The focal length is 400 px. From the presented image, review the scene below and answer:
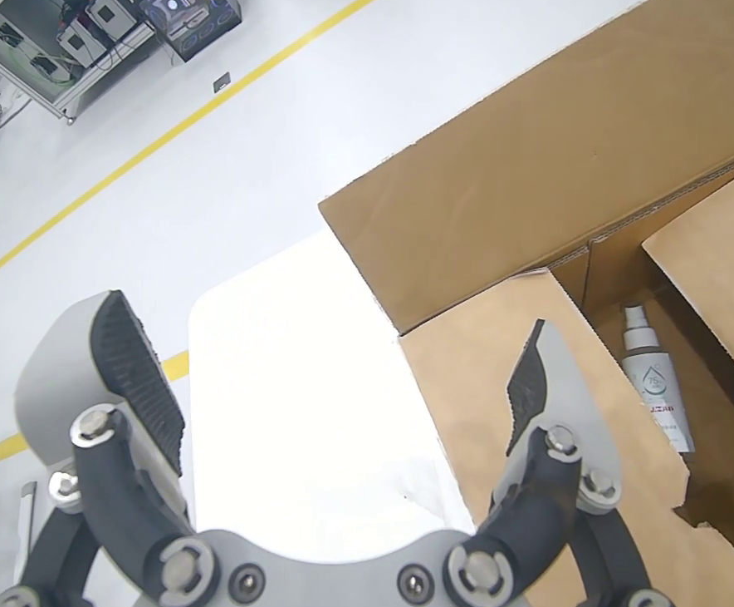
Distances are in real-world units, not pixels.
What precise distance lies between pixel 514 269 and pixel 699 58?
184mm

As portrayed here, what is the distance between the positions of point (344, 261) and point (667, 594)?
0.457 m

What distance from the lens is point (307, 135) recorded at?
166.0 centimetres

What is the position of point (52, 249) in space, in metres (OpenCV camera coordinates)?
(-1.896, -0.325, 2.198)

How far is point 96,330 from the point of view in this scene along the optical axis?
0.089 meters

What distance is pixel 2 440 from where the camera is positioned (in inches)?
67.44

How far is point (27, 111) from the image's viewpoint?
344.0cm

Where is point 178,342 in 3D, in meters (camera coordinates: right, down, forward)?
(-0.736, 0.151, 1.495)

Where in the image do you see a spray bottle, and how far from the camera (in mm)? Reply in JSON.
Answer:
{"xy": [658, 380], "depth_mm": 343}

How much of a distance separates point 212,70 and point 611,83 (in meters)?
2.543

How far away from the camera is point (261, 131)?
180.3cm

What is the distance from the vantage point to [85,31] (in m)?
2.447

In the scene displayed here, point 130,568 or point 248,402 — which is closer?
point 130,568

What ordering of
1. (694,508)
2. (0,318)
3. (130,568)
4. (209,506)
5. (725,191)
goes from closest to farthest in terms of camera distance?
(130,568) < (725,191) < (694,508) < (209,506) < (0,318)

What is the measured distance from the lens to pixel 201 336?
62.0 centimetres

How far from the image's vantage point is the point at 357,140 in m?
1.536

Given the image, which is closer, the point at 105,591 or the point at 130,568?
the point at 130,568

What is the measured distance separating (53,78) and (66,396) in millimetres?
3810
